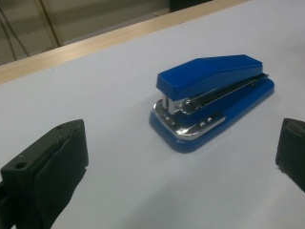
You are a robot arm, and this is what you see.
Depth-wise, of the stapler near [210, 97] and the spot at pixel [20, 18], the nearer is the stapler near [210, 97].
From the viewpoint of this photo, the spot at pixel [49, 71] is 27.4cm away.
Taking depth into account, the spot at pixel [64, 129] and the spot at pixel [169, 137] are 10.5cm apart.
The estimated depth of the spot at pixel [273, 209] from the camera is 13.4cm.
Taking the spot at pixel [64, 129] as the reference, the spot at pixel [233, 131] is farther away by 10.1cm.
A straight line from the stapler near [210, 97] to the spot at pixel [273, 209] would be 9.5cm long.
